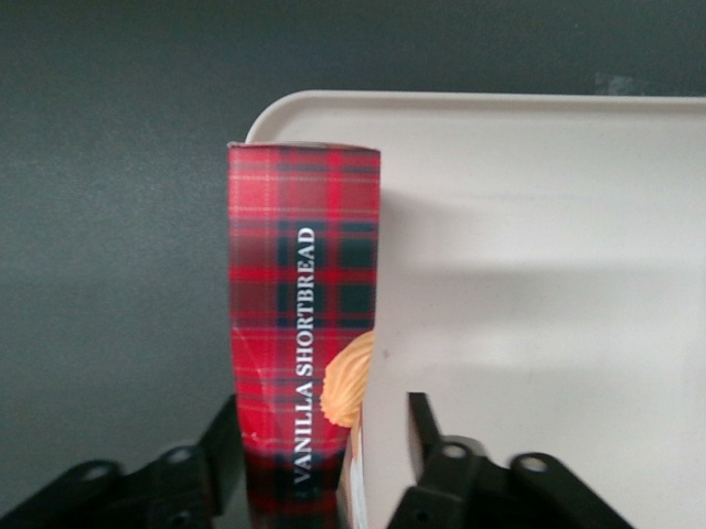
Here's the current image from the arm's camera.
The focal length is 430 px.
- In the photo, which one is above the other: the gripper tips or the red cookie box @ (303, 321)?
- In the photo, the red cookie box @ (303, 321) is above the gripper tips.
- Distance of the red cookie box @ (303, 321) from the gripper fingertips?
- About 65 millimetres straight-line.
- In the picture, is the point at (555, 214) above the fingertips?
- Yes.
